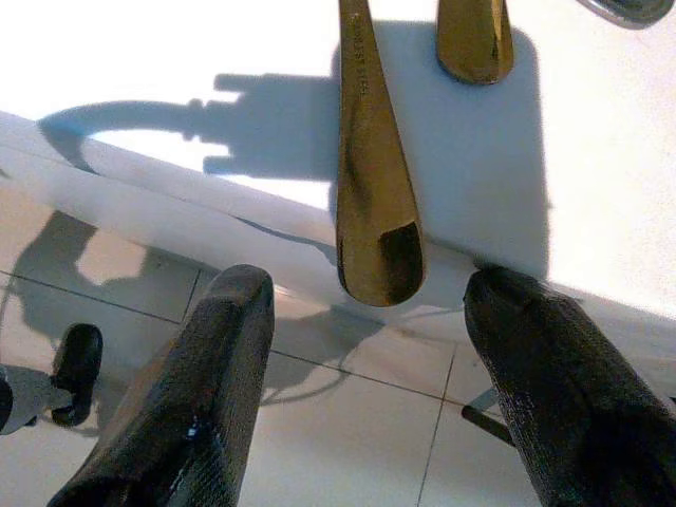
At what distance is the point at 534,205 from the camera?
10.5cm

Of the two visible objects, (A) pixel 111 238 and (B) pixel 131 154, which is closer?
(B) pixel 131 154

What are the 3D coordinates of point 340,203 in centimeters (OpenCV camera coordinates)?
(0.0, -1.0, 9.6)

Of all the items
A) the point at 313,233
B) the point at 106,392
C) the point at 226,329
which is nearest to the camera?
the point at 226,329

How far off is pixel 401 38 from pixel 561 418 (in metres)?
0.091

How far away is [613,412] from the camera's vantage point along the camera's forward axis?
5.9 centimetres

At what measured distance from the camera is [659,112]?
113mm

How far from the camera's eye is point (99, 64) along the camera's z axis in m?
0.108

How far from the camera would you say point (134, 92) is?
10.8cm

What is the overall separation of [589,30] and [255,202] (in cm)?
10.1

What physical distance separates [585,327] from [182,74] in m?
0.107

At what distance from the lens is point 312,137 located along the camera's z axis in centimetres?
10.7

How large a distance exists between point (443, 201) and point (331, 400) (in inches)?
29.12

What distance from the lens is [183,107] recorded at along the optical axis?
0.108 m

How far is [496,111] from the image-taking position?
109 millimetres

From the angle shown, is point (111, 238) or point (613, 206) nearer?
point (613, 206)

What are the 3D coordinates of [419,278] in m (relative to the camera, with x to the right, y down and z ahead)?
(0.018, 0.007, 0.096)

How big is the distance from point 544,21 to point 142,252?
77.4cm

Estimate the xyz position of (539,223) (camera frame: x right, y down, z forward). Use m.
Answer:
(0.049, -0.006, 0.104)

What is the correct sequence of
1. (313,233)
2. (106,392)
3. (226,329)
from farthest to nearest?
(106,392), (313,233), (226,329)

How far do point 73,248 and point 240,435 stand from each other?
0.816 metres

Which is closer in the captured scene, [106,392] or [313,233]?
[313,233]

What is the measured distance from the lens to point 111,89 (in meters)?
0.108
